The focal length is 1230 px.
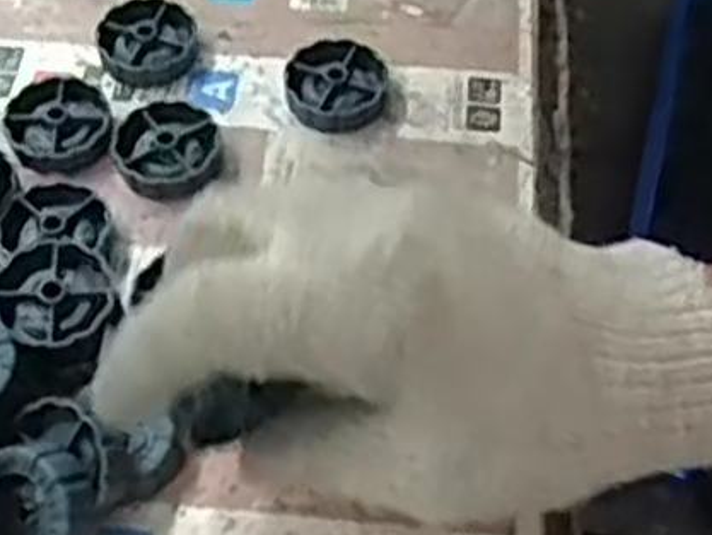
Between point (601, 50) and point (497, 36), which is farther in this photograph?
point (601, 50)

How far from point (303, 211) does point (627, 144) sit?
3.325 ft

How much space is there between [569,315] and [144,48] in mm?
234

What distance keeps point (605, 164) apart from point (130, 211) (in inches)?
36.29

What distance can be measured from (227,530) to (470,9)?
24.0 cm

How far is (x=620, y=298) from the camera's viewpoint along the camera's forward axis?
0.325 metres

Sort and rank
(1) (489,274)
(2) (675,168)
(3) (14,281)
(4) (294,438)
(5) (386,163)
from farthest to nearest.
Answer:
1. (2) (675,168)
2. (5) (386,163)
3. (3) (14,281)
4. (4) (294,438)
5. (1) (489,274)

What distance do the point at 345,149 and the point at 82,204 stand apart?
9.9cm

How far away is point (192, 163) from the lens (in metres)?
0.443

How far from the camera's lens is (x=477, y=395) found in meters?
0.307

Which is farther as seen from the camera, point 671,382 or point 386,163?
point 386,163

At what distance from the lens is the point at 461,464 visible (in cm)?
31.4

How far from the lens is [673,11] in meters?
1.215

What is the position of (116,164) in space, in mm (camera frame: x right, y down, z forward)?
(-87, -37, 445)

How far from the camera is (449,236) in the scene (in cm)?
31.8

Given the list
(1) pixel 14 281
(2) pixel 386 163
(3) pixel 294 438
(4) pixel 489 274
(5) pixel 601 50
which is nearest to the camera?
(4) pixel 489 274

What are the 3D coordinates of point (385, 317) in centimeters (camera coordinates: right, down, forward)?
(0.7, 1.2, 30.1)

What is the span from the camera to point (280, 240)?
0.319 meters

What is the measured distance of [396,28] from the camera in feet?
1.614

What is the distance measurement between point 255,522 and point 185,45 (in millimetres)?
199

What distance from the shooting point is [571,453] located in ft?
1.021

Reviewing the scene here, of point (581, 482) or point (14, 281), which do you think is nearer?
point (581, 482)

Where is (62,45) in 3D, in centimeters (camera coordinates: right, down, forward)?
(-11.8, -8.9, 48.7)
